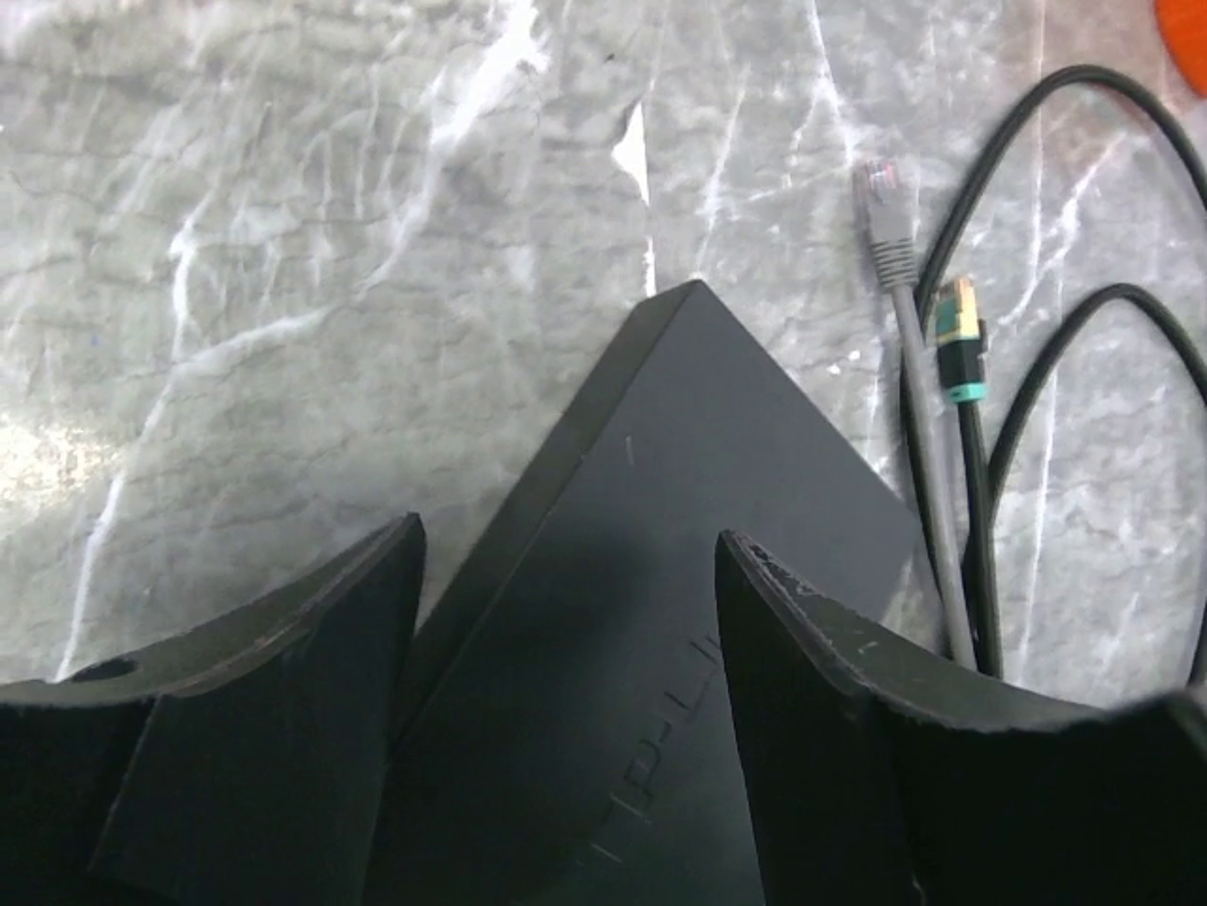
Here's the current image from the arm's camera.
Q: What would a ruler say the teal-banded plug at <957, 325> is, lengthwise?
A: About 4.2 centimeters
